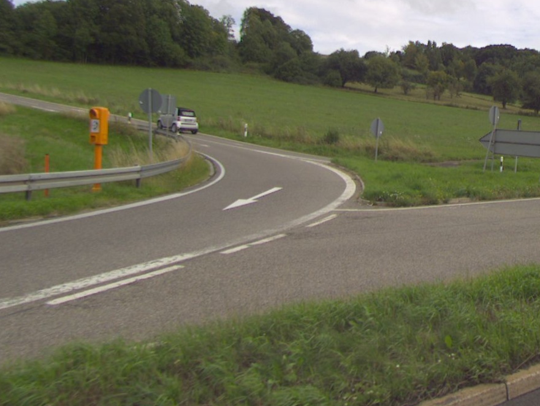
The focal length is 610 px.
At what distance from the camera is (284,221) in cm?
1187

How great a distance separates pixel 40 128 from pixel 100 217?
2832 centimetres

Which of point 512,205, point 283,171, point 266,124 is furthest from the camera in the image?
point 266,124

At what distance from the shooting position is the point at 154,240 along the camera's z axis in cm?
986

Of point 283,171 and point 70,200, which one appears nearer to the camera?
point 70,200

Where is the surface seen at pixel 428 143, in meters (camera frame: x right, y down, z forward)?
(10.46, -3.74, 39.33)

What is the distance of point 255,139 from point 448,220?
27.9 m

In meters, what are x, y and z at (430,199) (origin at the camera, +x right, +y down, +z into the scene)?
(4.10, -0.04, 15.25)

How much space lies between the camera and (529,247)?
8600 mm

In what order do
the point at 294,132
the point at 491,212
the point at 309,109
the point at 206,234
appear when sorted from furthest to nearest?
the point at 309,109
the point at 294,132
the point at 491,212
the point at 206,234

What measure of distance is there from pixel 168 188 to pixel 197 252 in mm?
8891

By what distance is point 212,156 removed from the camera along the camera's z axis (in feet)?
92.1

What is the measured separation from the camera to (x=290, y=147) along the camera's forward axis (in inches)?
1445

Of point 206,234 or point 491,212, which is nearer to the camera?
point 206,234

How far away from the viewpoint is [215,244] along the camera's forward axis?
940 centimetres

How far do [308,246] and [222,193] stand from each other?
8.04 meters

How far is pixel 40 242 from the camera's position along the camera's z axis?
389 inches

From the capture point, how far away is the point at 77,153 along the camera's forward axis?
98.6 feet

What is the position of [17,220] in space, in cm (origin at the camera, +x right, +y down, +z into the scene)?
(-442, 27, 1206)

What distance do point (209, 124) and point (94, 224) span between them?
1301 inches

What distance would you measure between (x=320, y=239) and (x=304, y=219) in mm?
2418

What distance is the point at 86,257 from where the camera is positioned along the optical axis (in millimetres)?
8469

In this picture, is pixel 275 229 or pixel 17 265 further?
pixel 275 229
